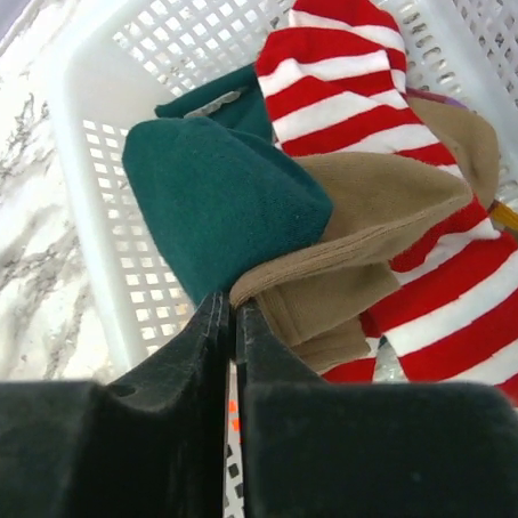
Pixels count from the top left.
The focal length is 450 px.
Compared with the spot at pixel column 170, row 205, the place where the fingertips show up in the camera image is lower.
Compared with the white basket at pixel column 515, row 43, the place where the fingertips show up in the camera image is lower.
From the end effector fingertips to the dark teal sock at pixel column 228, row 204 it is 3.4 centimeters.
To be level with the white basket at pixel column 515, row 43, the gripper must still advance 14.1 centimeters.
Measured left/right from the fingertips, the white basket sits 14.1 centimeters right.
